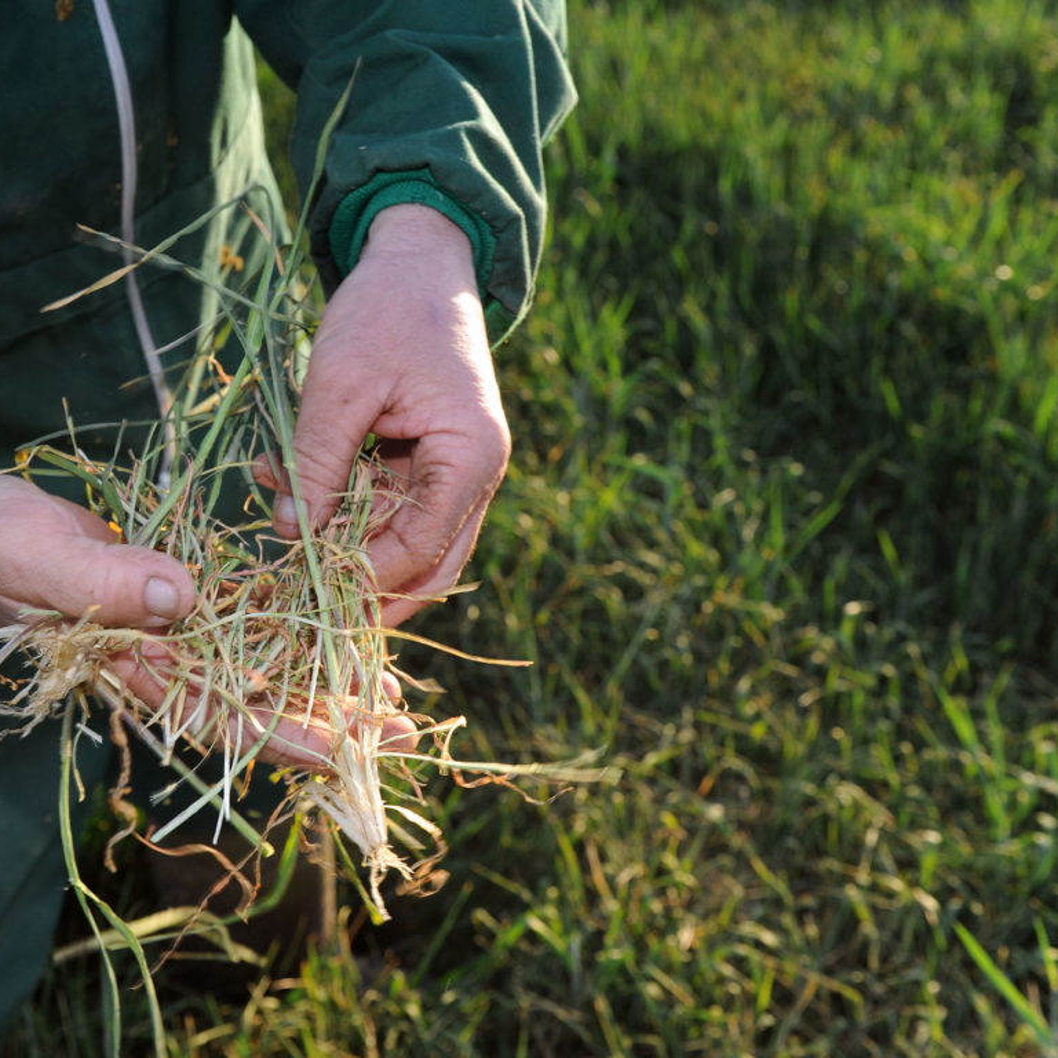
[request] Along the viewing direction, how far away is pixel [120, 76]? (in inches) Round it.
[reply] Around 38 in.
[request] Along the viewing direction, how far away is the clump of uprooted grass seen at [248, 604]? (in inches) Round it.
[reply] Around 36 in.
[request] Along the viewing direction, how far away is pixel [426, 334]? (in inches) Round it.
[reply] Around 34 in.
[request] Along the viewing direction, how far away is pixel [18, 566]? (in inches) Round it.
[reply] Around 31 in.
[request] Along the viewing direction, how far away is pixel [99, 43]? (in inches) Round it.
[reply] Around 38 in.
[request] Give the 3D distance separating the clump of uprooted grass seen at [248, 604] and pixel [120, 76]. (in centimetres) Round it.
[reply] approx 24 cm
